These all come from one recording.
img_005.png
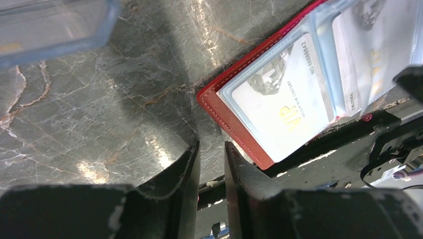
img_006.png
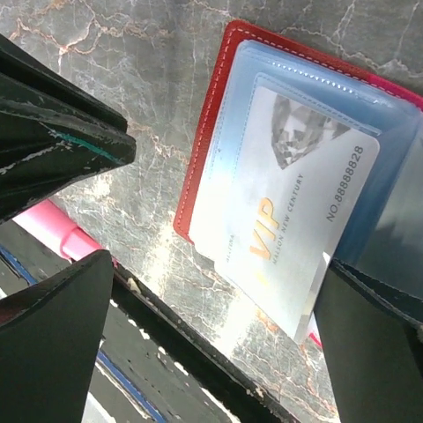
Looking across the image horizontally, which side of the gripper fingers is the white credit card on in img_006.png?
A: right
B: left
A
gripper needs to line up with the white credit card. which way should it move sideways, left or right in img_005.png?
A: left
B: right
B
